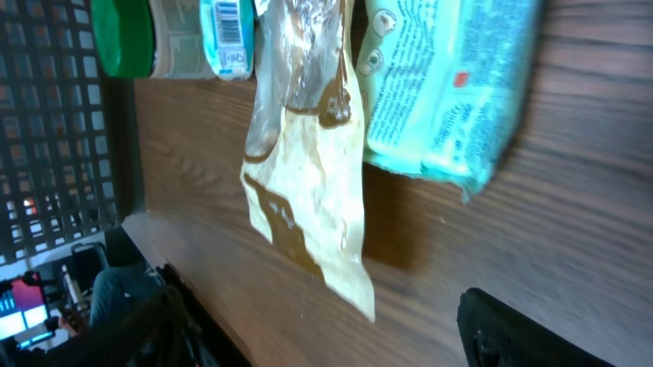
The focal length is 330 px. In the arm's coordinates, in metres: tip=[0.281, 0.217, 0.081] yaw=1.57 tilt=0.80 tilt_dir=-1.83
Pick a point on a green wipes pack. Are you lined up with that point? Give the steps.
Green wipes pack: pixel (443, 67)
Spot straight below the gripper: (459, 222)
Error right in the image: about -0.002 m
Error up in the image: about 0.069 m
Image right, in the arm's axes = (cos(yaw), sin(yaw)) = (cos(1.57), sin(1.57)) = (0.001, 1.000)
Image up, in the arm's axes = (-sin(yaw), cos(yaw)) = (-1.000, 0.001)
Move = error right * image right + error up * image up = -0.002 * (0.001, 1.000) + 0.069 * (-1.000, 0.001) = (-0.069, -0.002) m
Target = tip + move = (0.281, 0.217) + (-0.069, -0.002) = (0.212, 0.215) m
Length of the move = sqrt((-0.069)^2 + (-0.002)^2) = 0.069 m
Lined up (within 0.02 m)? 0.069 >= 0.02, so no
